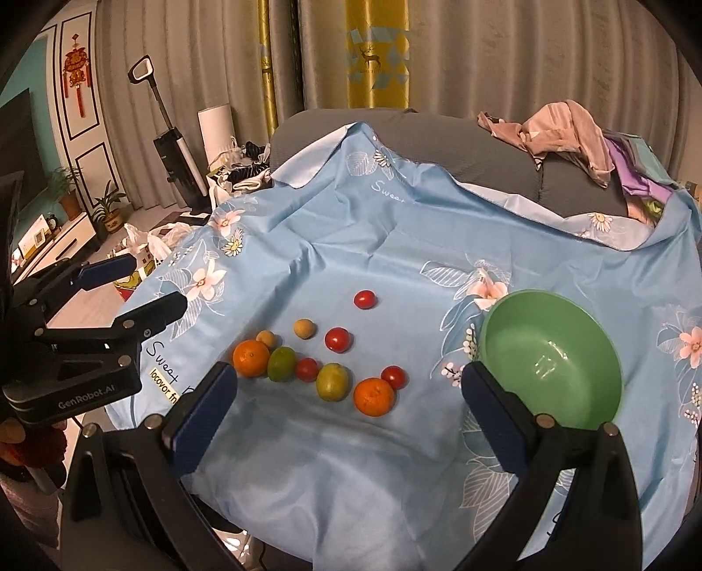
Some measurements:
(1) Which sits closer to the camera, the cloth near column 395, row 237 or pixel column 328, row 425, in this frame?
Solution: Pixel column 328, row 425.
